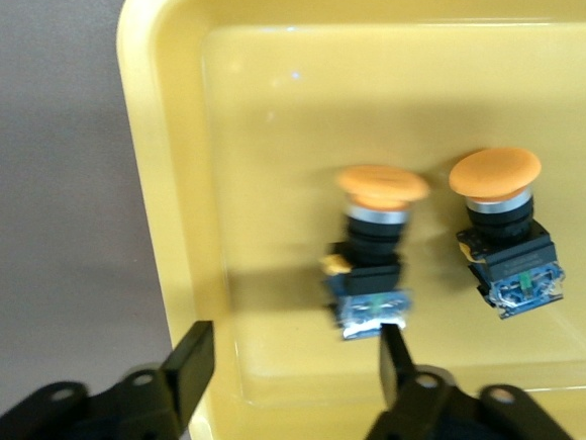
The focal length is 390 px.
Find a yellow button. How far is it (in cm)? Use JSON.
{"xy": [495, 174], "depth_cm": 17.8}
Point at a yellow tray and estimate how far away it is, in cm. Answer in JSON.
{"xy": [277, 71], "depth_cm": 17.7}
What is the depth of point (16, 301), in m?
0.213
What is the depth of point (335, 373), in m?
0.243
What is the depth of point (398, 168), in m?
0.197
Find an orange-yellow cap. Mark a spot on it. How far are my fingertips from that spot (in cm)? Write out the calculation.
Where the fingertips would meet: at (300, 341), depth ≈ 16.4 cm
Orange-yellow cap: at (380, 187), depth ≈ 18.6 cm
Ahead = object depth - fingertip depth = 18.6 - 16.4 = 2.2 cm
Right of the fingertips ≈ 3.7 cm
Down from the fingertips ≈ -6.5 cm
Straight-line distance = √(ahead² + right² + down²) = √(2.2² + 3.7² + (-6.5)²) = 7.8 cm
